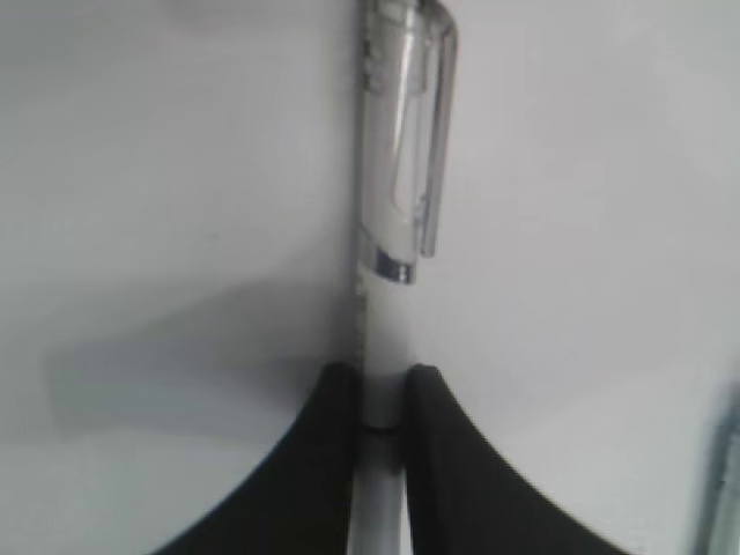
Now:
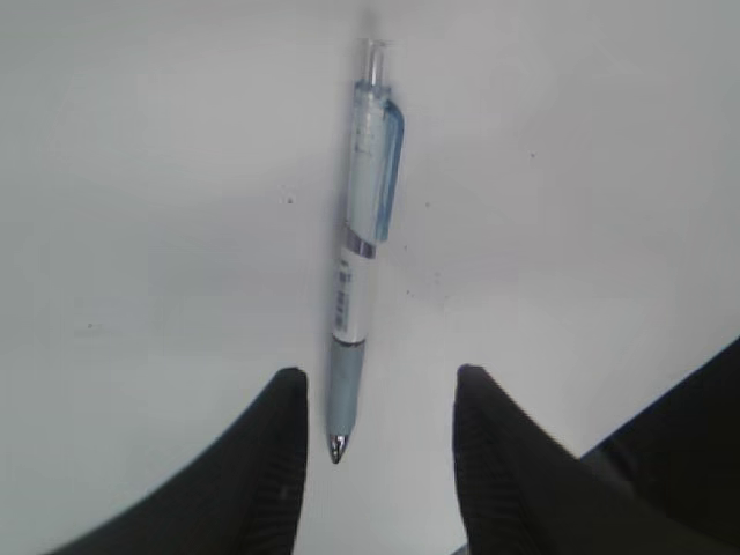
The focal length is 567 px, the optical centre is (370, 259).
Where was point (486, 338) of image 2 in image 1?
out of view
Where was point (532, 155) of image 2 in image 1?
out of view
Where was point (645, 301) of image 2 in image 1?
out of view
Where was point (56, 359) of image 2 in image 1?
out of view
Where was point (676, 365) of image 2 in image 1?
out of view
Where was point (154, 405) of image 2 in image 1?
out of view
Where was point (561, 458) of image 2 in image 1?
on the gripper
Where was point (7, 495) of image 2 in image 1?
out of view
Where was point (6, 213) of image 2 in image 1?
out of view
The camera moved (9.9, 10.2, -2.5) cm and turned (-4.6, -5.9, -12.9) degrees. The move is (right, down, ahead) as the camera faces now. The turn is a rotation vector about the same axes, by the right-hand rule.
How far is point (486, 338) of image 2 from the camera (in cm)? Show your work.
Same point in image 1: out of view, so can't triangulate
Depth by eye ≈ 20.3 cm
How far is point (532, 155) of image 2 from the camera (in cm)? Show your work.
Same point in image 1: out of view, so can't triangulate
Depth by eye ≈ 17.7 cm
